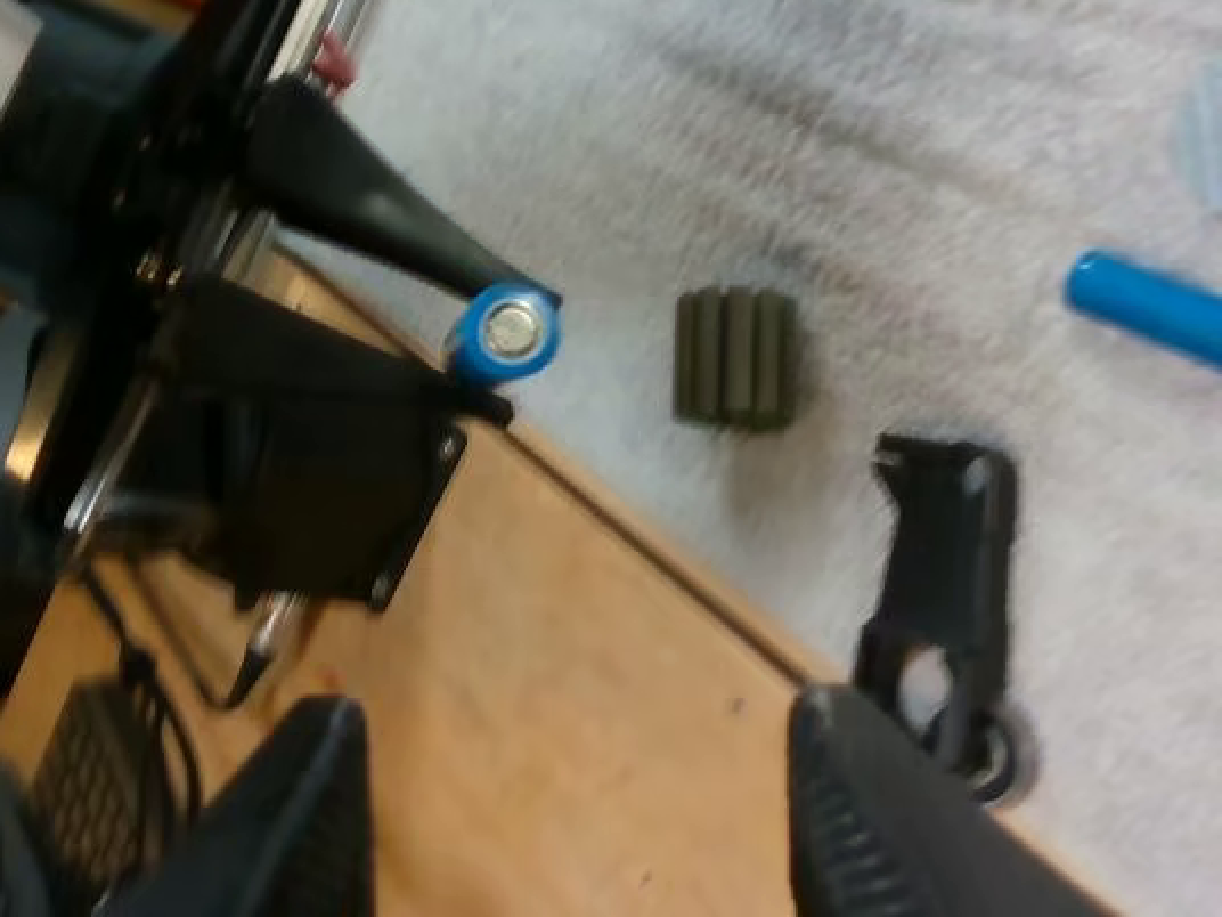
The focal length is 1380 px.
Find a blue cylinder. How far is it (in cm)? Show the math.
Pixel: (1159, 306)
Opposite edges: (1139, 334), (1164, 275)
Apparent size = sqrt((1164 - 1139)**2 + (334 - 275)**2) = 64 px
Physical size ~ 1.7 cm
Depth = focal length * physical size / apparent size = 1380 * 1.7 / 64 = 36.7 cm
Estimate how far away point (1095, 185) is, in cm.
39.8
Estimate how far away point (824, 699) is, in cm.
10.5
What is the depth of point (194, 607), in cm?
71.2
